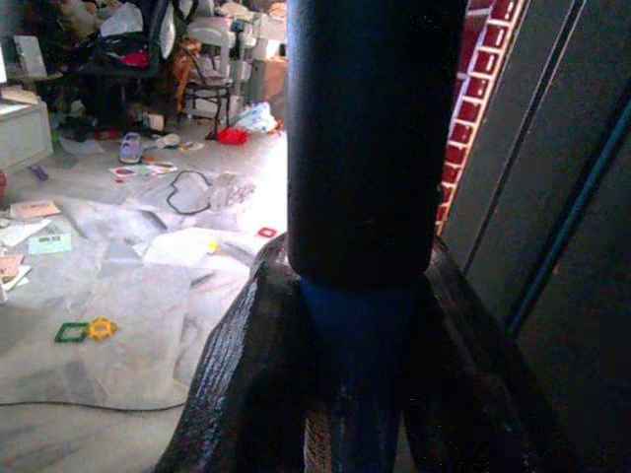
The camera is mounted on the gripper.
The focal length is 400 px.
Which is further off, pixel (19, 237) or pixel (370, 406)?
Pixel (19, 237).
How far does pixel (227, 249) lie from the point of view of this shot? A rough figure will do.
1.6 m.
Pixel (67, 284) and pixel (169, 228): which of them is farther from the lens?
Pixel (169, 228).
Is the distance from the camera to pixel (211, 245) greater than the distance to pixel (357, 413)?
Yes.
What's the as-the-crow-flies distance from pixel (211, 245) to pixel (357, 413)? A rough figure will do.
1.6 m.
